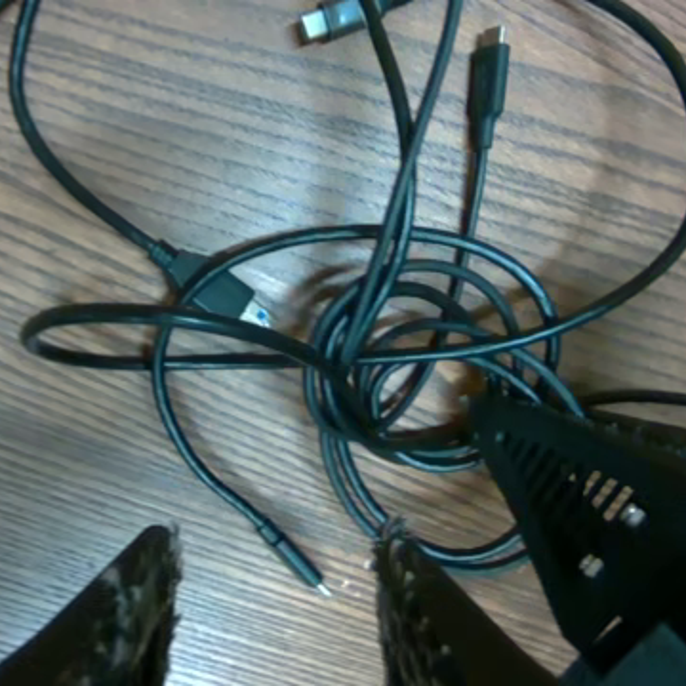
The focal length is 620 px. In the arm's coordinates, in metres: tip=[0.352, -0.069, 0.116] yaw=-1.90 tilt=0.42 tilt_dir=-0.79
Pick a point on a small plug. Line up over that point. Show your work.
Small plug: pixel (488, 58)
Where the gripper would land: (212, 412)
Error right in the picture ~ 0.094 m
Error up in the picture ~ 0.123 m
Picture right, in the arm's axes = (cos(yaw), sin(yaw)) = (cos(-1.90), sin(-1.90)) = (-0.323, -0.946)
Picture up, in the arm's axes = (-sin(yaw), cos(yaw)) = (0.946, -0.323)
Move = error right * picture right + error up * picture up = 0.094 * (-0.323, -0.946) + 0.123 * (0.946, -0.323) = (0.086, -0.129) m
Target = tip + move = (0.352, -0.069) + (0.086, -0.129) = (0.438, -0.198) m
Length of the move = sqrt(0.086**2 + (-0.129)**2) = 0.155 m
Lined up before moving (within 0.02 m)? 0.155 >= 0.02, so no
